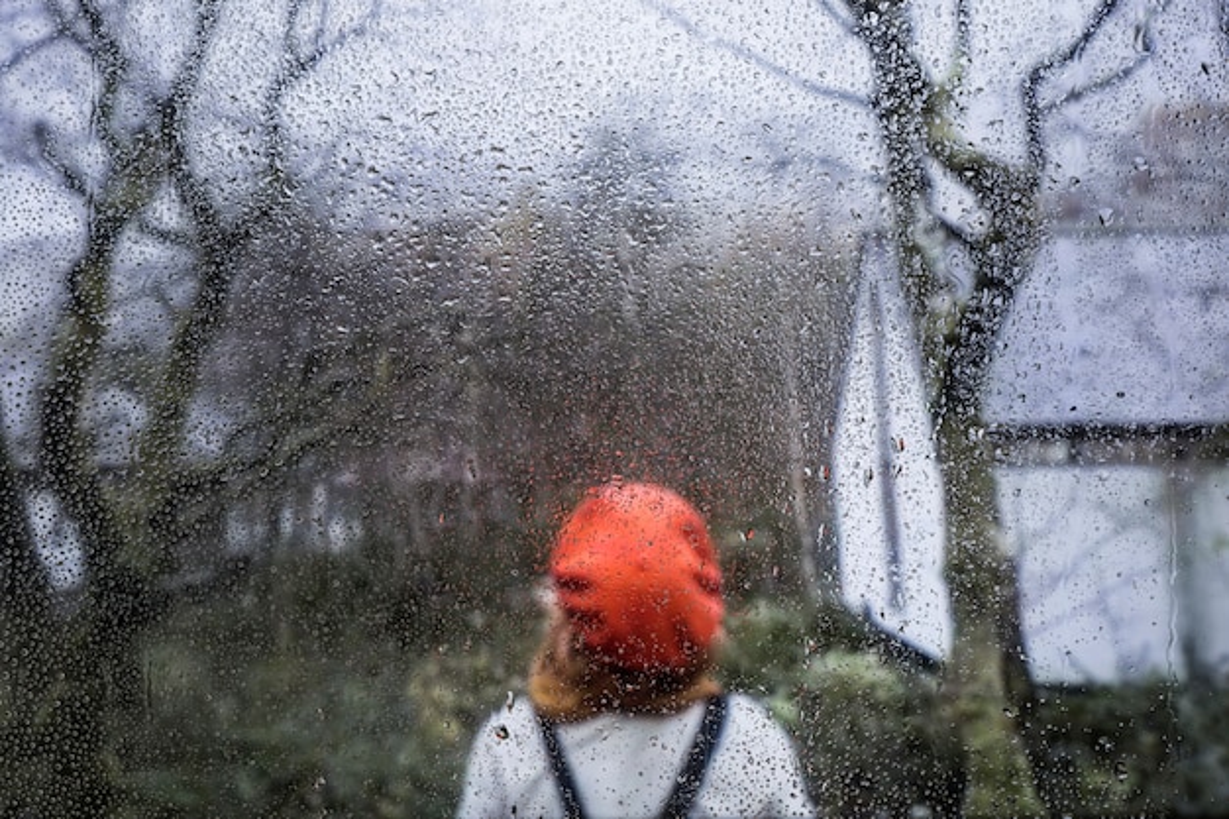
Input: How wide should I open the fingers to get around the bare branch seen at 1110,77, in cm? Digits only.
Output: 3.2
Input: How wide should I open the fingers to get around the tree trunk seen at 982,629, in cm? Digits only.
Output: 17.4
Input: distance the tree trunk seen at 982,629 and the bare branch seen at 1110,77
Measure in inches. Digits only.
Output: 61.9
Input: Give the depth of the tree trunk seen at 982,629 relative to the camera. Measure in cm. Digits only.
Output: 389.8
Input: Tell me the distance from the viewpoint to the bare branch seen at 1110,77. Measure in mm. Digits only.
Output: 3985
